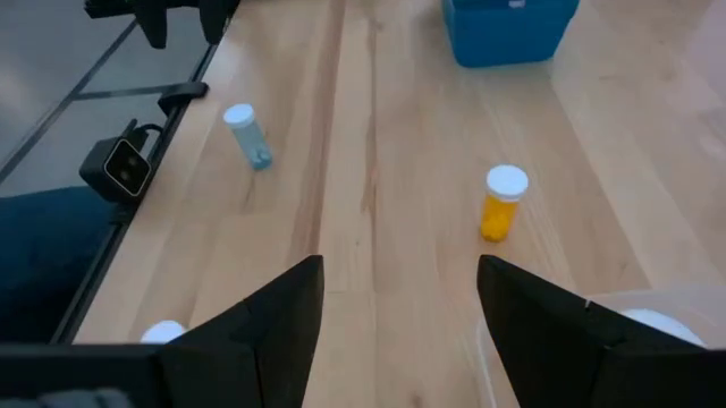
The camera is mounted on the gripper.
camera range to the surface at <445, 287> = 0.263 metres
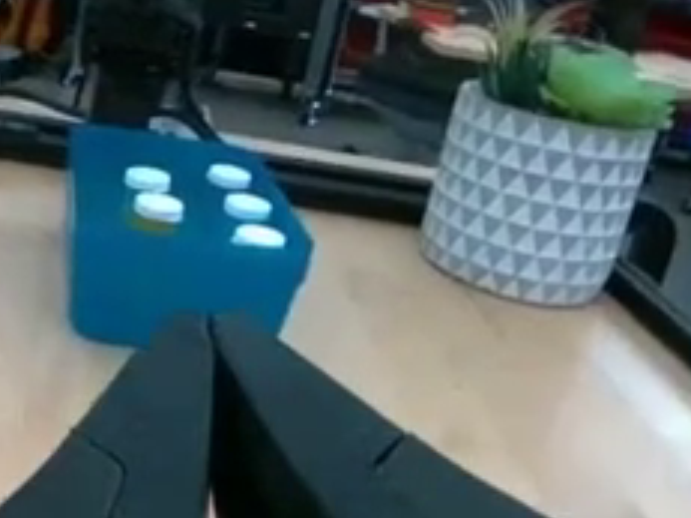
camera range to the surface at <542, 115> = 0.677 metres
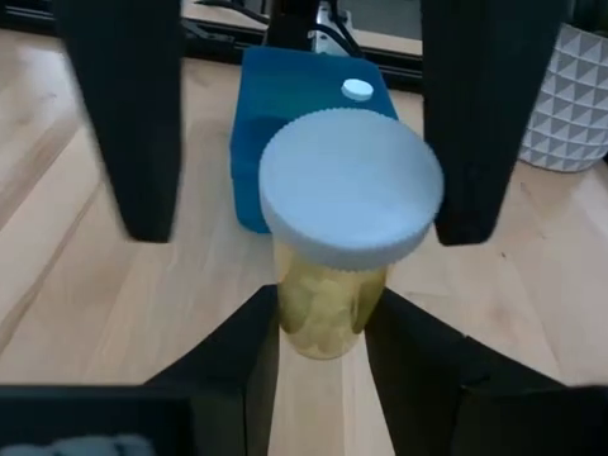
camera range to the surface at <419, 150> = 0.061 metres
